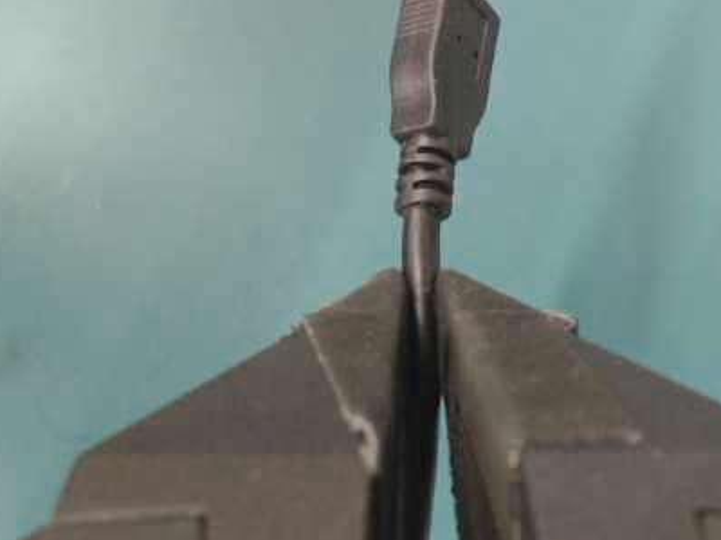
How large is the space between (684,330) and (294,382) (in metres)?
0.13

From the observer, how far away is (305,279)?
223 mm

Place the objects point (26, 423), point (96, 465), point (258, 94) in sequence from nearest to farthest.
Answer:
point (96, 465)
point (26, 423)
point (258, 94)

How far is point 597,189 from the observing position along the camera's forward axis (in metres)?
0.23

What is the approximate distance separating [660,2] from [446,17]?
0.375 ft

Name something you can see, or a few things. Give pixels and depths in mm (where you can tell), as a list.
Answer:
- wire (419, 270)
- plug (444, 44): 149 mm

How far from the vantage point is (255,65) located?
23.6cm

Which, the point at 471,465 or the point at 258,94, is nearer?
the point at 471,465

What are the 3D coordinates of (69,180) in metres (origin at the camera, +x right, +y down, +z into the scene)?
(-0.056, -0.017, 0.225)

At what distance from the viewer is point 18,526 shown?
204 mm

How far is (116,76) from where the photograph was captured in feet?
0.76

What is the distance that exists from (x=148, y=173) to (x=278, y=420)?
13.3cm

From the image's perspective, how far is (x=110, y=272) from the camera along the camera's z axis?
220 millimetres

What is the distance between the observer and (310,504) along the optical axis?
3.41 inches

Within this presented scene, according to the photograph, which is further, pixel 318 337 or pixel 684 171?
pixel 684 171

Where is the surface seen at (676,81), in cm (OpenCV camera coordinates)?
(6.6, -3.9, 24.2)

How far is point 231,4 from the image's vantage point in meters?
0.24

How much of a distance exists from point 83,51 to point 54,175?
0.088 feet
